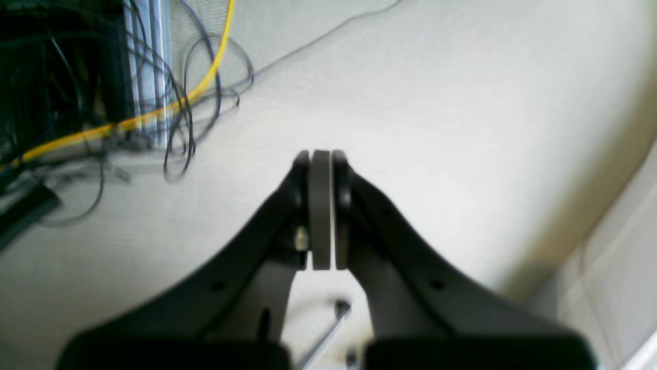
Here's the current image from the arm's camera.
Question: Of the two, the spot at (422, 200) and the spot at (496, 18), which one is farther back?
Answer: The spot at (422, 200).

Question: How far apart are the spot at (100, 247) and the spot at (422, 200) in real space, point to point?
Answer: 47.4 centimeters.

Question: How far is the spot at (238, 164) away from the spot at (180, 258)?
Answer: 18.6 centimeters.

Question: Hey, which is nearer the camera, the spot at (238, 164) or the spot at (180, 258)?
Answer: The spot at (238, 164).

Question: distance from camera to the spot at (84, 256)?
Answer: 40.1 centimeters.

